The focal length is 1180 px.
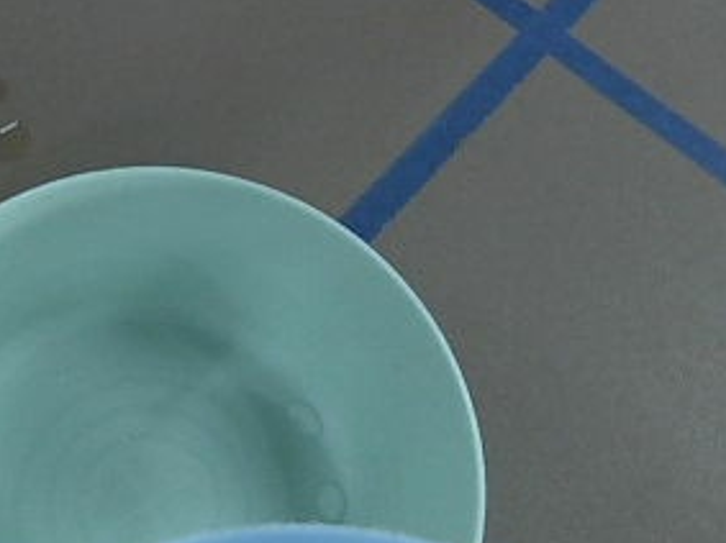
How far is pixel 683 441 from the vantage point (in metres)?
0.294

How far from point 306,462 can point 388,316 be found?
41 mm

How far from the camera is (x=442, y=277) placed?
29.7cm

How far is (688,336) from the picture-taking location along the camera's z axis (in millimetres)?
307

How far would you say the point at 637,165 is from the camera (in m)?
0.326

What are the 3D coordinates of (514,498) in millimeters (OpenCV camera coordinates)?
(34, 52, 277)

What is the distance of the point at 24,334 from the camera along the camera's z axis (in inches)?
9.82

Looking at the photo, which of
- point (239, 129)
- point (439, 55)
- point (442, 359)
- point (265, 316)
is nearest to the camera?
point (442, 359)

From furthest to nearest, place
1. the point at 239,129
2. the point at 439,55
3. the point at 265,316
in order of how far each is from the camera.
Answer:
the point at 439,55
the point at 239,129
the point at 265,316

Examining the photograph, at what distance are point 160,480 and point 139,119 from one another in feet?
0.309

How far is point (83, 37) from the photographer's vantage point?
30.1 centimetres

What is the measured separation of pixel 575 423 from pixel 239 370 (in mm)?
82

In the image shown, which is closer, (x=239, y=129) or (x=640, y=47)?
(x=239, y=129)

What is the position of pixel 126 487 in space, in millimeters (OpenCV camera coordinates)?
(-51, 47, 252)

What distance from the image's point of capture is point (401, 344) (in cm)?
24.3

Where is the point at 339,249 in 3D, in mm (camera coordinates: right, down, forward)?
(-5, -4, 243)

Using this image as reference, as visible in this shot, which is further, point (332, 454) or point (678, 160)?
point (678, 160)

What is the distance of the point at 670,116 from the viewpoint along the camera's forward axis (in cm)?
33.5

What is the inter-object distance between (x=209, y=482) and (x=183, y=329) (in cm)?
3.5

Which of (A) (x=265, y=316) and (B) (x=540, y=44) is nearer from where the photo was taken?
(A) (x=265, y=316)

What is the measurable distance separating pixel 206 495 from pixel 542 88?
0.147 m

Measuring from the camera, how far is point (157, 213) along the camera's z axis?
244 millimetres

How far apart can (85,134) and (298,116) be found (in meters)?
0.055
